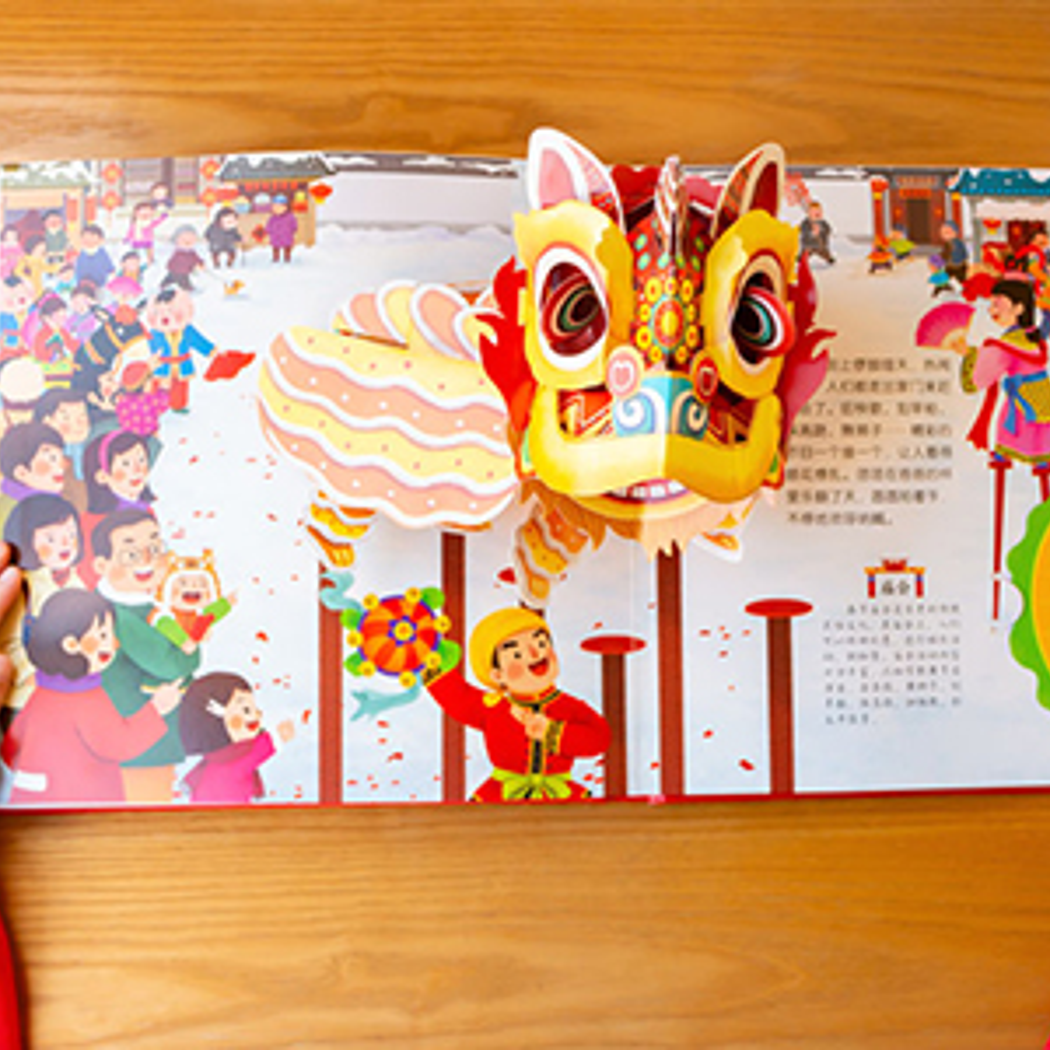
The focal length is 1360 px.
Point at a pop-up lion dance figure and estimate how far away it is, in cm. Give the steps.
Location: (568, 376)
Endpoints: (302, 467), (813, 285)
Span in pixels = sqrt((813 - 302)**2 + (467 - 285)**2) = 542 px
Real span ~ 20.2 cm
Distance = focal length * real span / span in pixels = 1360 * 20.2 / 542 = 50.7 cm
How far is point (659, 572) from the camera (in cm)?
57.7
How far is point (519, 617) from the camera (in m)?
0.575
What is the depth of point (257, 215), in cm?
57.9
